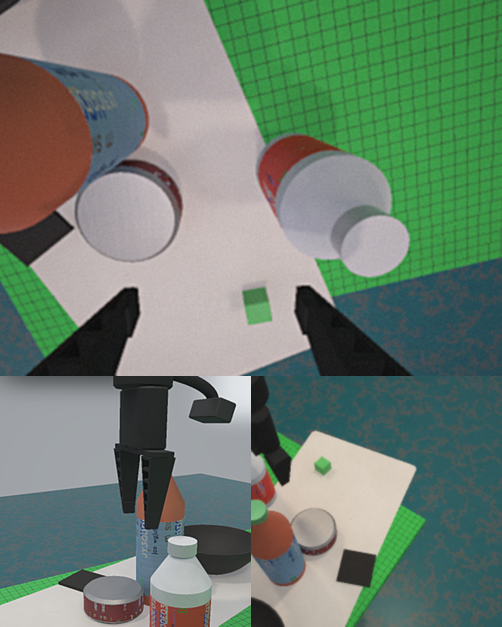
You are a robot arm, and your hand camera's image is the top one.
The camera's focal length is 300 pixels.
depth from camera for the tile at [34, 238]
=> 26.0 cm.
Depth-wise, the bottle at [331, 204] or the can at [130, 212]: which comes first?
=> The bottle.
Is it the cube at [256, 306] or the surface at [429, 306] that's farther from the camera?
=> The surface at [429, 306].
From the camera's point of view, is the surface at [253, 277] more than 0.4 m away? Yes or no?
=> No.
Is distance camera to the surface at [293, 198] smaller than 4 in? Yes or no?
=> No.
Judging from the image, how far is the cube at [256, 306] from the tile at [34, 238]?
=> 21.6 cm.
